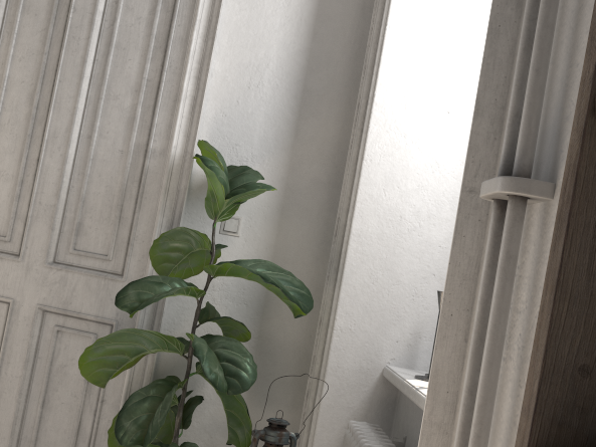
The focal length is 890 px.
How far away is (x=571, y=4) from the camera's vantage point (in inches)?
41.6

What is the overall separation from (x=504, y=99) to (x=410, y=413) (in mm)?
1804

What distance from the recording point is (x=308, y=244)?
3517 millimetres

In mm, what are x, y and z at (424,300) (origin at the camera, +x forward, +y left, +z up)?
(3163, -451, -276)

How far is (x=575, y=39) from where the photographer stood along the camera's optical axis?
1.02 m

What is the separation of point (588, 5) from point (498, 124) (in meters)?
0.31

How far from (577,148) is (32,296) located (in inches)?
130

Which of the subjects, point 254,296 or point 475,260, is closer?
point 475,260

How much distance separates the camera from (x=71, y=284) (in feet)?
11.8

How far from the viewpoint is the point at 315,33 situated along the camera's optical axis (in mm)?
3556

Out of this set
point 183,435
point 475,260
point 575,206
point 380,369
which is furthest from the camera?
point 183,435

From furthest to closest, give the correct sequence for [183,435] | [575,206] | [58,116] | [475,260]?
1. [58,116]
2. [183,435]
3. [475,260]
4. [575,206]

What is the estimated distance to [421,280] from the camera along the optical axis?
125 inches

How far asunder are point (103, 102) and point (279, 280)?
3.80 feet

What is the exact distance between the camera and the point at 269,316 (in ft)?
11.5

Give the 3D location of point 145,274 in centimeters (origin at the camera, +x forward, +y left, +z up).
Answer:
(347, 59, -20)

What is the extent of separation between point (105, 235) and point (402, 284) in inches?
48.6

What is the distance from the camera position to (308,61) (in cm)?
355

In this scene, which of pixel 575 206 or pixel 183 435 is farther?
pixel 183 435

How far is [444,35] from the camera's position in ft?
10.5

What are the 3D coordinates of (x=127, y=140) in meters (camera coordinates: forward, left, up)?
(3.61, 0.69, 0.34)

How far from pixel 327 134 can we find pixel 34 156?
4.04 feet

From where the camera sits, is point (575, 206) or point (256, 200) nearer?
point (575, 206)
